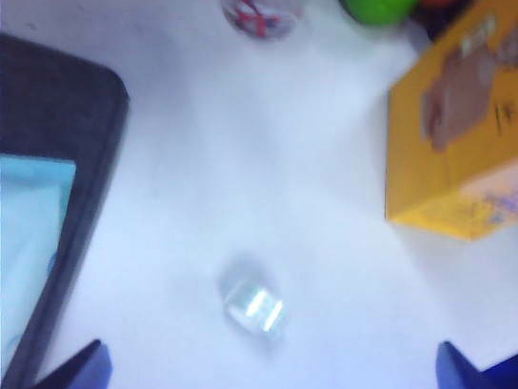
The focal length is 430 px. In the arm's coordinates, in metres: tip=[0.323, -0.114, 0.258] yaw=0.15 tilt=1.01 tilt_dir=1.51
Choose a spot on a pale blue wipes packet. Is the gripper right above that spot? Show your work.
Pale blue wipes packet: pixel (34, 184)
Where the gripper would land: (181, 376)
Error right in the picture ~ -0.102 m
Error up in the picture ~ 0.094 m
Picture right, in the arm's axes = (cos(yaw), sin(yaw)) = (cos(0.15), sin(0.15)) = (0.989, 0.149)
Picture up, in the arm's axes = (-sin(yaw), cos(yaw)) = (-0.149, 0.989)
Move = error right * picture right + error up * picture up = -0.102 * (0.989, 0.149) + 0.094 * (-0.149, 0.989) = (-0.115, 0.078) m
Goal = tip + move = (0.323, -0.114) + (-0.115, 0.078) = (0.208, -0.036) m
Distance to move = sqrt((-0.115)**2 + 0.078**2) = 0.139 m
Lined up (within 0.02 m)? 0.139 >= 0.02, so no
